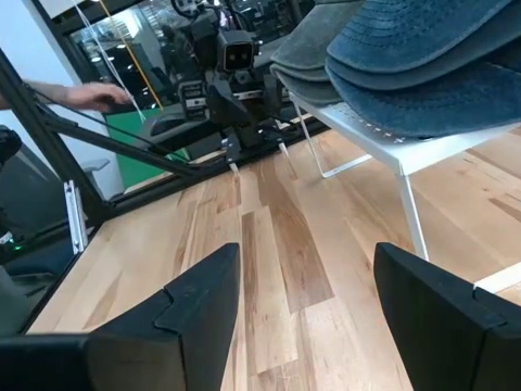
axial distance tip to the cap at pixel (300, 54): 12 in
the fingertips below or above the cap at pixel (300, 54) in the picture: below
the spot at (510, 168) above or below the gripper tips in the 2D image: above
